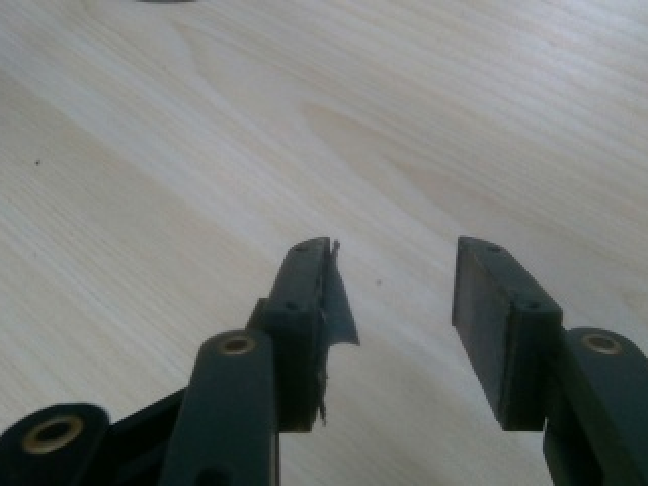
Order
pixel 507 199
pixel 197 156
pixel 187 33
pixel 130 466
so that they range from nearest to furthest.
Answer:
pixel 130 466 < pixel 507 199 < pixel 197 156 < pixel 187 33

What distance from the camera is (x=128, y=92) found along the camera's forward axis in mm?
209

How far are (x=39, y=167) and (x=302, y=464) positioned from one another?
0.167m

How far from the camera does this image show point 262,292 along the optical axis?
6.51 inches

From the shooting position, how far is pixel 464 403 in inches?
5.63

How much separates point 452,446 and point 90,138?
0.193 meters

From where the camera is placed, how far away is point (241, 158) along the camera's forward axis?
0.189 metres

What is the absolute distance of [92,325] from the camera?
0.556 ft

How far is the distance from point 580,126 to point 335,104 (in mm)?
104

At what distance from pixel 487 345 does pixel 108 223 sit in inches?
6.25

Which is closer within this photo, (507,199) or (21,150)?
(507,199)

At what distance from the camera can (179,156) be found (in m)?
0.192

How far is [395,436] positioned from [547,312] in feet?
0.294

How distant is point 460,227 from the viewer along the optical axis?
16.6 cm

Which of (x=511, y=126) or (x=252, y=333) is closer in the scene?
(x=252, y=333)

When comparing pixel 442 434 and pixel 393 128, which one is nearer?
pixel 442 434

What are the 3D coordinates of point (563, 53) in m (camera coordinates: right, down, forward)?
(0.108, -0.085, 0.190)

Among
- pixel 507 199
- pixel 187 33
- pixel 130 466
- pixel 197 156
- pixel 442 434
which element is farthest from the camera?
pixel 187 33

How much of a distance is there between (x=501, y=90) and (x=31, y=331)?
0.695 feet

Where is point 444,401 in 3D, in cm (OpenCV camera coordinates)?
(4.0, 5.3, 14.4)

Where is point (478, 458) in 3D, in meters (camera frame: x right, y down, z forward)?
(0.049, 0.069, 0.137)

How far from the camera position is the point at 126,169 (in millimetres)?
193

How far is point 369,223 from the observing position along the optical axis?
17.1 cm
